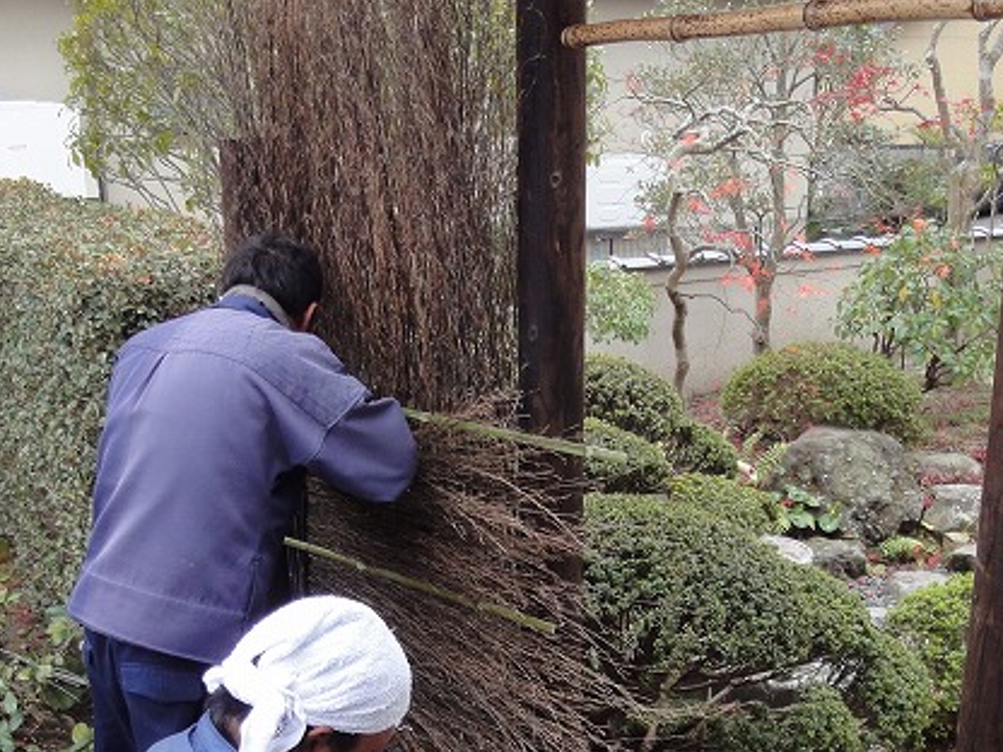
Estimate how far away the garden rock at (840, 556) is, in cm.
828.1
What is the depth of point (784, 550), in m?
8.074
